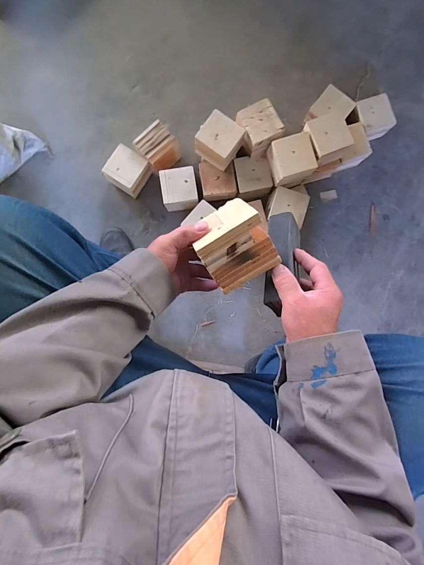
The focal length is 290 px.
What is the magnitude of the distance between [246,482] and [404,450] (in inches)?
9.46

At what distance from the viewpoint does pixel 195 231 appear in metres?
0.372

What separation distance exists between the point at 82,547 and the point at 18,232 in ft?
1.042

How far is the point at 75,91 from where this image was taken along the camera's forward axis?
34.85 inches

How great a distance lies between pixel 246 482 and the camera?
22.8 centimetres

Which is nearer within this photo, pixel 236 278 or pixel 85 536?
pixel 85 536

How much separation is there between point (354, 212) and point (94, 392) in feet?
2.721

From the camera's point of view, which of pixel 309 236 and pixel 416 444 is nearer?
pixel 416 444

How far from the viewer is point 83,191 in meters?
0.847

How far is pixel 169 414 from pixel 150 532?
0.273 ft

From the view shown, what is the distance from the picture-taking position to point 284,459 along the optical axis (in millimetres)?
235

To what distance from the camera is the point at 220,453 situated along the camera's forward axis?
23.9 cm

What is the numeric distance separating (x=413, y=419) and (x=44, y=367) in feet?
1.397

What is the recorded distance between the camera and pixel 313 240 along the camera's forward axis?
82.8 centimetres

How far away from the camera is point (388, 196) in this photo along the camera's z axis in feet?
2.764

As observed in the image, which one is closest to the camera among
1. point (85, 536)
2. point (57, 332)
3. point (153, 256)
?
point (85, 536)

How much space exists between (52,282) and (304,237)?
0.675m

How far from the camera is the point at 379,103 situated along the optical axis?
2.512 feet

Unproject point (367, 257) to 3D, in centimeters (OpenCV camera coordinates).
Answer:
(45.2, -7.2, 83.2)

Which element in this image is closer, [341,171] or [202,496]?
[202,496]

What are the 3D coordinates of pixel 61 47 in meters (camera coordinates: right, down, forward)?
(-0.473, -0.740, 0.899)

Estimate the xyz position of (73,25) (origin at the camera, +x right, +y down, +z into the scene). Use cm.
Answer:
(-44.3, -82.1, 91.3)

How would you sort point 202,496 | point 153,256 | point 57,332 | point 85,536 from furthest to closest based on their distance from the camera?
point 153,256 → point 57,332 → point 202,496 → point 85,536
